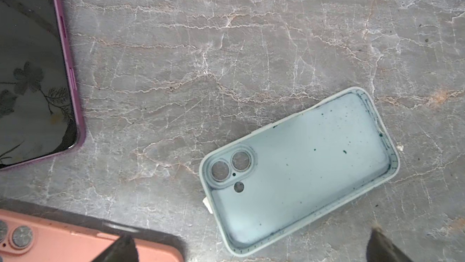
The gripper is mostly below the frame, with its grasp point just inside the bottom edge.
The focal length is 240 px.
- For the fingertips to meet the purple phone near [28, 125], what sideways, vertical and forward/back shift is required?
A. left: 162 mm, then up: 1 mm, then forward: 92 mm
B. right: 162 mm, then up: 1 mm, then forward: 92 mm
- A
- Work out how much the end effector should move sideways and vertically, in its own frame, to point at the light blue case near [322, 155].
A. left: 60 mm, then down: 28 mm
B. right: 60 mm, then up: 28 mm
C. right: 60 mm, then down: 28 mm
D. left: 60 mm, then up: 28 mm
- C
